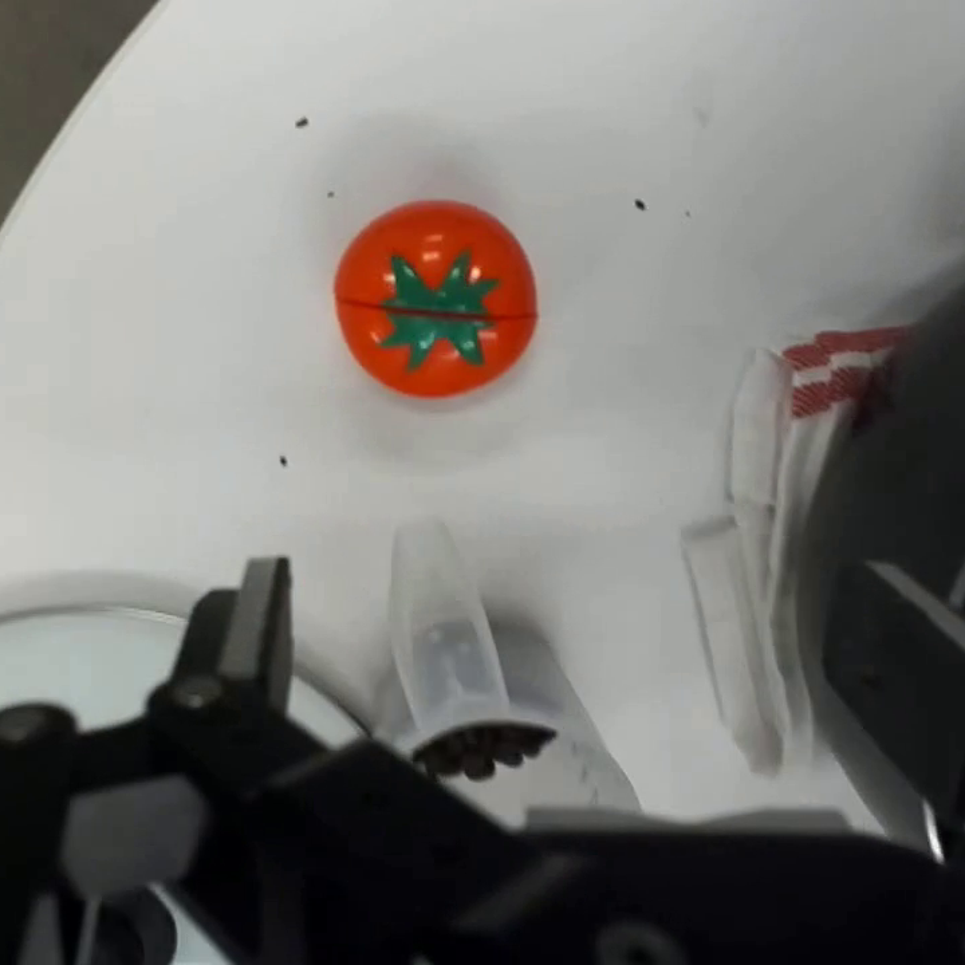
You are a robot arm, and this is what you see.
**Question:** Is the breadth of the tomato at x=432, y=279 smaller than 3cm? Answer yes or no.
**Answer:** No

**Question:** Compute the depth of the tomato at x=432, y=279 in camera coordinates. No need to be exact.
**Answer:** Roughly 28cm

